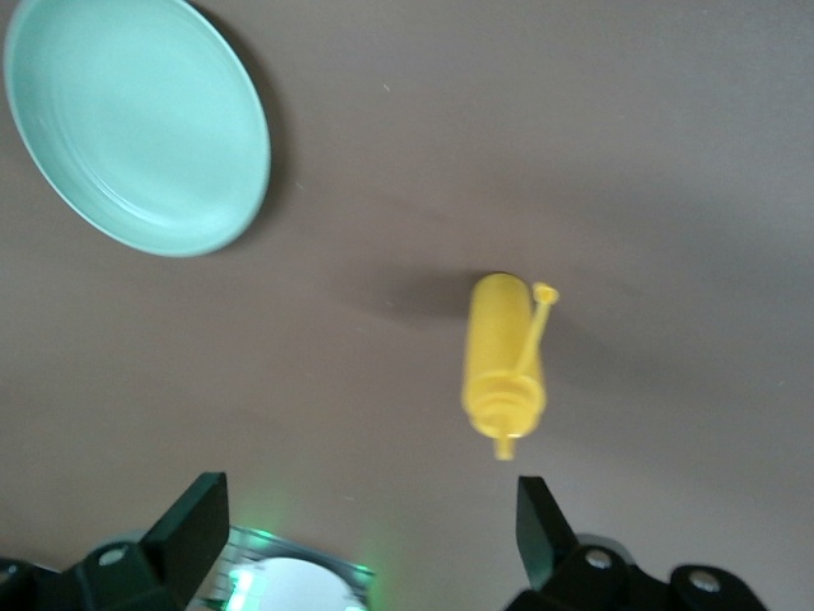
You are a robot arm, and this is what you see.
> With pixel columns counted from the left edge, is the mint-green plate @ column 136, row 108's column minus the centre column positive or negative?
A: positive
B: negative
B
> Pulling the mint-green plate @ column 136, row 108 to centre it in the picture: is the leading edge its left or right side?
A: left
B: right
B
